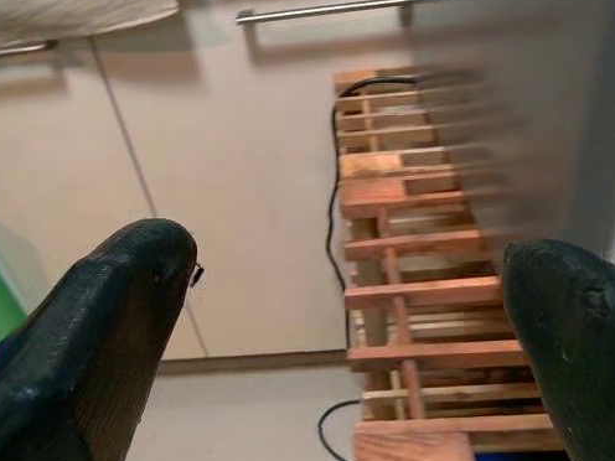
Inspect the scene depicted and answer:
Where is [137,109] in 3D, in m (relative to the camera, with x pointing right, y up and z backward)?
(-0.224, 0.159, -0.647)

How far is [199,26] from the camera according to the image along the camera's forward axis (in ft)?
1.907

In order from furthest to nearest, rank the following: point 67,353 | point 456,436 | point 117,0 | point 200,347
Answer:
point 200,347
point 117,0
point 456,436
point 67,353

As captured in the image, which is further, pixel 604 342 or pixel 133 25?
pixel 133 25

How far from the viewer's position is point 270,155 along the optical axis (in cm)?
68.8

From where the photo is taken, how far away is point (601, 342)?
2.81 inches

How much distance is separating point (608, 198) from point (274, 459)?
0.809 m

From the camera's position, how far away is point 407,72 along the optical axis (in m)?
0.590

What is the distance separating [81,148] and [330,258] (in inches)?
15.68

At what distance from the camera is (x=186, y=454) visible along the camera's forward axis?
899mm

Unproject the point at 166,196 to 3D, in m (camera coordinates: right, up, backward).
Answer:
(-0.206, 0.050, -0.731)

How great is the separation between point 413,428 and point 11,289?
2.714 feet

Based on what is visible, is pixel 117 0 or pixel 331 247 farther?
pixel 331 247

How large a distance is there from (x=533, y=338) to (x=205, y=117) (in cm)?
61.2

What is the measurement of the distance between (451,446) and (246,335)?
0.697 meters

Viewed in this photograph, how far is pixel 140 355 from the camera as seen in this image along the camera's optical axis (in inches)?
3.11

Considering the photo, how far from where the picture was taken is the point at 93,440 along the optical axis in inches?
2.57

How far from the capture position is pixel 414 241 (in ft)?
1.187

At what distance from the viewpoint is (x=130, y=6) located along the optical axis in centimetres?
54.4

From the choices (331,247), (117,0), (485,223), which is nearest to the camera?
(485,223)

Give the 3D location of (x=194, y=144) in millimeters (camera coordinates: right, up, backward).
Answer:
(-155, 118, -679)

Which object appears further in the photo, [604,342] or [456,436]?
[456,436]

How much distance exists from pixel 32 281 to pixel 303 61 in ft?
1.942
